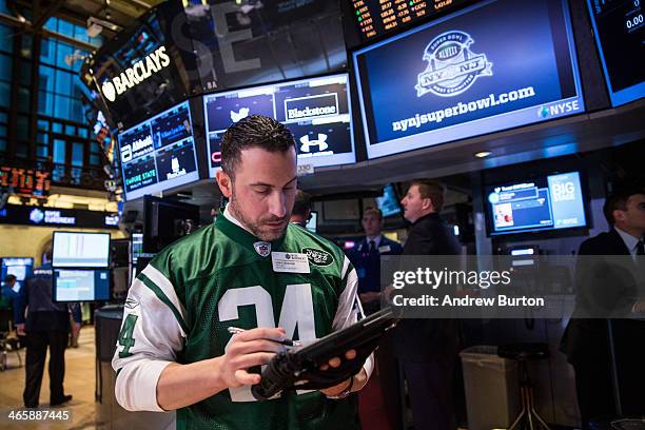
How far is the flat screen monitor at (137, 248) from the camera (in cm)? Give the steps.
Endpoints: (136, 232), (135, 263)
Actual size ≈ 25.5 cm
Apparent size = √((136 - 135)² + (263 - 232)²) = 31 px
Focal length ≈ 460 px
Depth = focal length · actual size / apparent size = 460 · 25.5 / 31 = 378.4 cm
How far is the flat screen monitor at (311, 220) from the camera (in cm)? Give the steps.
Endpoints: (312, 210), (312, 232)
Actual size ≈ 23.4 cm
Apparent size = 232 - 210 = 22 px
Depth = focal length · actual size / apparent size = 460 · 23.4 / 22 = 489.3 cm
